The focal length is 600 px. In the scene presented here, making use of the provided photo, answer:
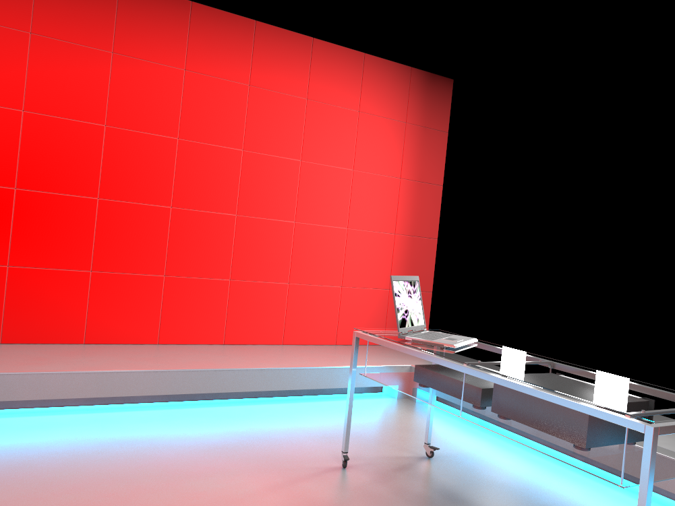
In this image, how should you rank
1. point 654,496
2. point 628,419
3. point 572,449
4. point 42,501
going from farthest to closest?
point 654,496 > point 42,501 > point 572,449 > point 628,419

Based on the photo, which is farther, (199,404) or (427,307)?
(427,307)

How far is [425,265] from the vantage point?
5541 mm

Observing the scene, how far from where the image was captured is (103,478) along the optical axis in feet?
8.37

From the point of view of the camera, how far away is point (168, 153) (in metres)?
4.29

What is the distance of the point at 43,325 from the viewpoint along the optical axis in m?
3.94

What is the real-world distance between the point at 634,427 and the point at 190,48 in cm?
380

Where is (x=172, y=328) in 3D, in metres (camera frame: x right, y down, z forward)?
(-1.21, 0.55, 4.38)

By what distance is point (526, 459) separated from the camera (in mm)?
3369

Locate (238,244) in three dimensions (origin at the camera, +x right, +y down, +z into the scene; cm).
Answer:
(-76, -7, 460)

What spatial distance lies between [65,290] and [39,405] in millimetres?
861

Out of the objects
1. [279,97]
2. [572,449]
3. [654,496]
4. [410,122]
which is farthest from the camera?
[410,122]

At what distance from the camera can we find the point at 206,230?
446cm

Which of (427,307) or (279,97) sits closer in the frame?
(279,97)

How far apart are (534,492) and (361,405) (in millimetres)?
1509

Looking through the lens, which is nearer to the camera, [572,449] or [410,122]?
[572,449]

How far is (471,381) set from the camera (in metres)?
2.52

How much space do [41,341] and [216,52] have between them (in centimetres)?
238

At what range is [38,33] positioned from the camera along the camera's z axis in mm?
3827

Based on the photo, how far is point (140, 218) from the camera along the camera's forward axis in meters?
4.22

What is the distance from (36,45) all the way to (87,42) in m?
0.31

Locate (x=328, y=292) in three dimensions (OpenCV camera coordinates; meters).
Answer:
(-0.07, 0.33, 5.03)

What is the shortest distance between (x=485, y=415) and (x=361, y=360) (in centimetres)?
222
